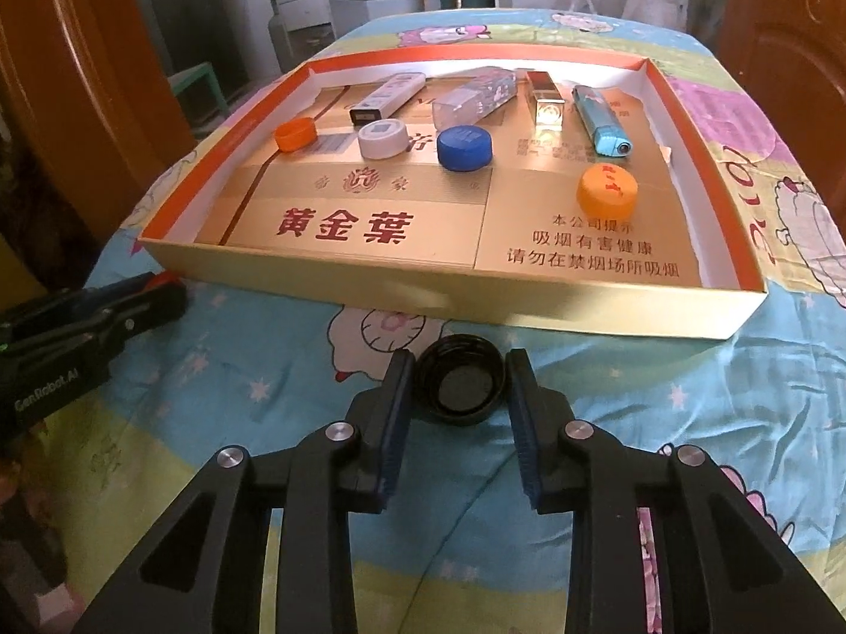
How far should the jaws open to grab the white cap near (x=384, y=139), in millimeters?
~28 mm.
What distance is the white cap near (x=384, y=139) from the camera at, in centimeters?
~19.5 cm.
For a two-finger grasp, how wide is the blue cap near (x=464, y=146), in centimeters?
~2.9 cm.
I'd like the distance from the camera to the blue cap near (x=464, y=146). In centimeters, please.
~18.3 cm.
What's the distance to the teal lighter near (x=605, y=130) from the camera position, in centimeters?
~19.0 cm.
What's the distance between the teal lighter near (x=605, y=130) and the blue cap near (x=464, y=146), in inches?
~3.2 in.
